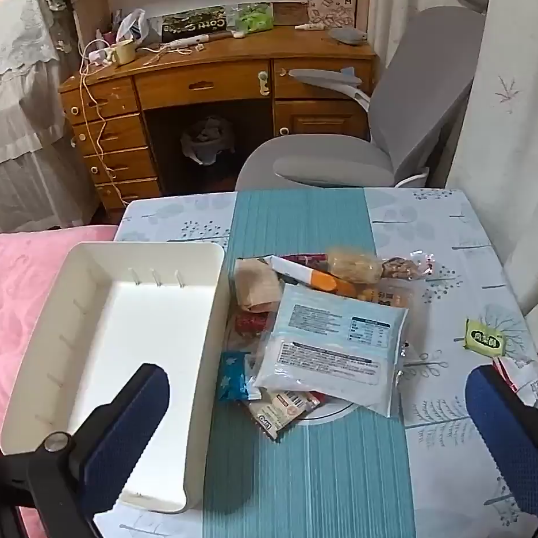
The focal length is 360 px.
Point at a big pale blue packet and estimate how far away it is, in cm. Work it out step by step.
Pixel: (333, 344)
Opposite edges: (269, 335), (398, 362)
Apparent size = sqrt((398 - 269)^2 + (362 - 335)^2) = 132 px
Actual size: about 14.2 cm
Depth = focal length * actual size / apparent size = 360 * 14.2 / 132 = 38.7 cm
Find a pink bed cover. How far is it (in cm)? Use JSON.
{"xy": [17, 292], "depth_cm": 61.2}
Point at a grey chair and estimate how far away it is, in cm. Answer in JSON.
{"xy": [419, 97], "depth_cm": 69.1}
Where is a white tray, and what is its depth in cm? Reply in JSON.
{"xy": [207, 373], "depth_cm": 34.7}
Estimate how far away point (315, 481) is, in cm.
33.3
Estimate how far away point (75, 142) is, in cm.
112.5
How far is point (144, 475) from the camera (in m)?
0.319
